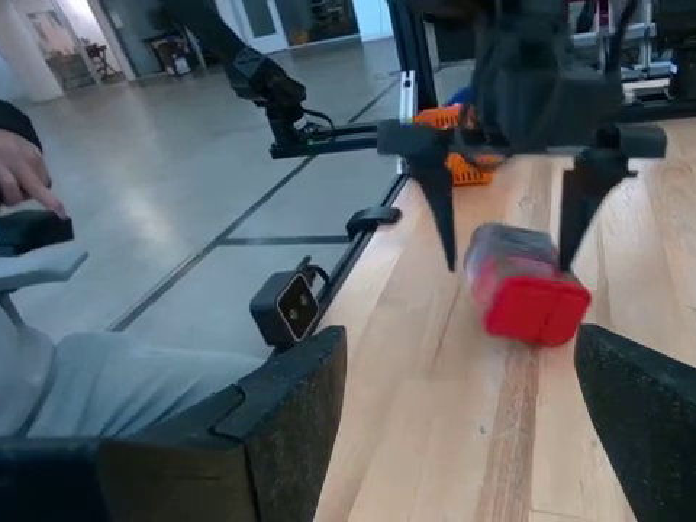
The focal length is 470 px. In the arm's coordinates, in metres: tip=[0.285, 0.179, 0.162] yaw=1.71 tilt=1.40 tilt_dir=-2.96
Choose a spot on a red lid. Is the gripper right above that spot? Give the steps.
Red lid: at (537, 308)
Where the gripper would land: below the image
Gap right in the image ~ 0.042 m
Gap up in the image ~ 0.166 m
Image right, in the arm's axes = (cos(yaw), sin(yaw)) = (cos(1.71), sin(1.71)) = (-0.139, 0.990)
Image up, in the arm's axes = (-sin(yaw), cos(yaw)) = (-0.990, -0.139)
Move = gap right * image right + gap up * image up = 0.042 * (-0.139, 0.990) + 0.166 * (-0.990, -0.139) = (-0.170, 0.019) m
New position = tip + move = (0.285, 0.179) + (-0.170, 0.019) = (0.115, 0.198) m
Distance to move = sqrt((-0.170)**2 + 0.019**2) = 0.171 m
Lined up (within 0.02 m)? 0.171 >= 0.02, so no
